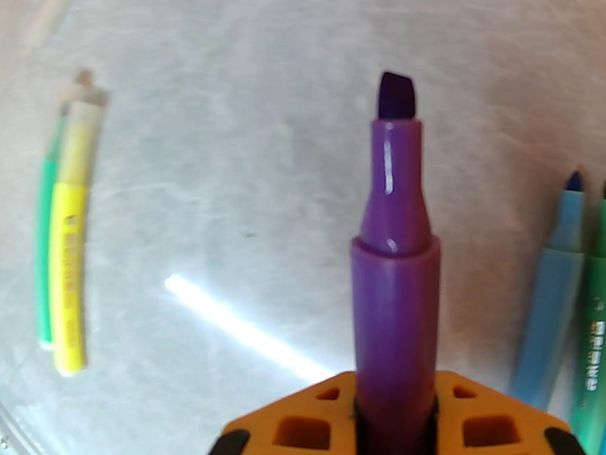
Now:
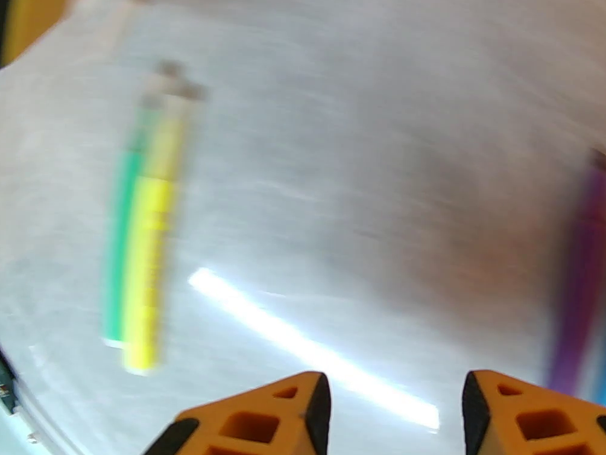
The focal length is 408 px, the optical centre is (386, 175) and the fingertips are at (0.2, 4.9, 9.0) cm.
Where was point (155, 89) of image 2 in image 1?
[70, 97]
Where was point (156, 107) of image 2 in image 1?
[68, 114]
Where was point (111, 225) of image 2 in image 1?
[38, 231]
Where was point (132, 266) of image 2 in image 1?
[54, 270]
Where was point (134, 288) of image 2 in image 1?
[56, 291]
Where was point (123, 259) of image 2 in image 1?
[47, 263]
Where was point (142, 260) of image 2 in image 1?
[61, 264]
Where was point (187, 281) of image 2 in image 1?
[101, 284]
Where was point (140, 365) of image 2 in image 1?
[67, 367]
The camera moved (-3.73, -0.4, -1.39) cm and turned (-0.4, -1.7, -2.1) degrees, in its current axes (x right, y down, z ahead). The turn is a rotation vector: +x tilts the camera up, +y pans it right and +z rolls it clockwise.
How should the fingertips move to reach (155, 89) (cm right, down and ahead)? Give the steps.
In image 1: (70, 97)
Lens distortion: too large to triangulate
Depth by eye ≈ 16.2 cm
Right of the camera ≈ -10.7 cm
Down from the camera ≈ -4.0 cm
From the fingertips = (right, down, depth) − fingertips = (-10.7, -4.0, 16.2) − (0.2, 4.9, 9.0) = (-10.9, -8.9, 7.2) cm
Between the fingers? no
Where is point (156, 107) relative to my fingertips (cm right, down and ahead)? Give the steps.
In image 1: (68, 114)
Lens distortion: too large to triangulate
Depth by eye ≈ 16.2 cm
Right of the camera ≈ -10.6 cm
Down from the camera ≈ -3.1 cm
From the fingertips = (right, down, depth) − fingertips = (-10.6, -3.1, 16.2) − (0.2, 4.9, 9.0) = (-10.8, -8.0, 7.2) cm
Between the fingers? no
